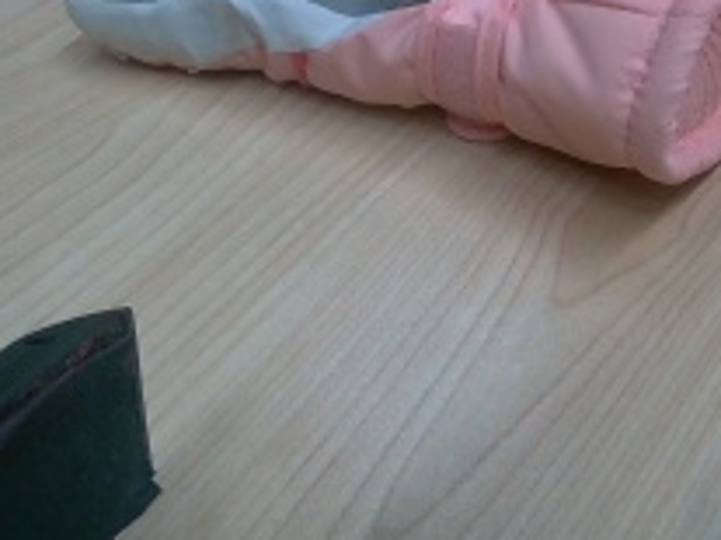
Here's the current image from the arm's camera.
pixel column 186, row 398 range from camera: 14.4 cm.
further back: pixel column 531, row 412 or pixel column 649, row 203: Pixel column 649, row 203.
estimated depth of pixel column 649, row 134: 14.7 cm.
